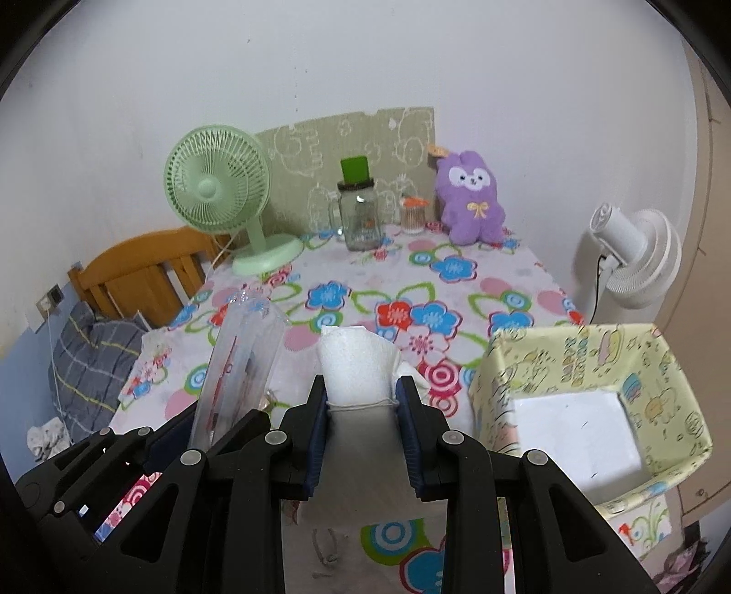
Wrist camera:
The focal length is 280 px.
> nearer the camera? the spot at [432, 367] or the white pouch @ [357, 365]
The white pouch @ [357, 365] is nearer the lens.
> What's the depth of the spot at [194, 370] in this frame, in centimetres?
35.2cm or so.
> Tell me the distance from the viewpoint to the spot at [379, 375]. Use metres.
Depth: 0.107m.
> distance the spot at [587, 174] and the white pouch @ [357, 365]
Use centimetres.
Close to 82.5cm.
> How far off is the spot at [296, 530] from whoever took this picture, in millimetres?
182mm.
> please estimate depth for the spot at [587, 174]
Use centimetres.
The spot at [587, 174] sits about 50.6cm away.
